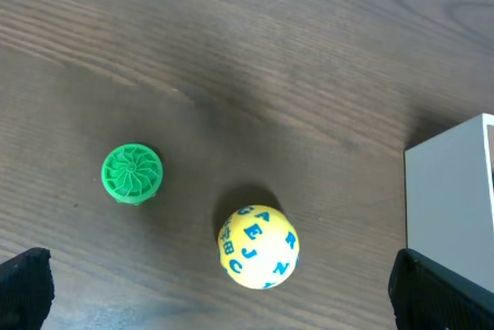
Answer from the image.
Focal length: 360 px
1. Which way should the gripper drift, right or left, to steer clear of the green round toy?
(A) left (B) right
B
2. After rotating the frame by 180°, which direction from the ball, right or left, would you look to find the green round toy?
(A) right (B) left
A
3. Sorting by position in the frame with the highest in the image listed first, which of the ball or the green round toy comes first?
(A) the green round toy (B) the ball
A
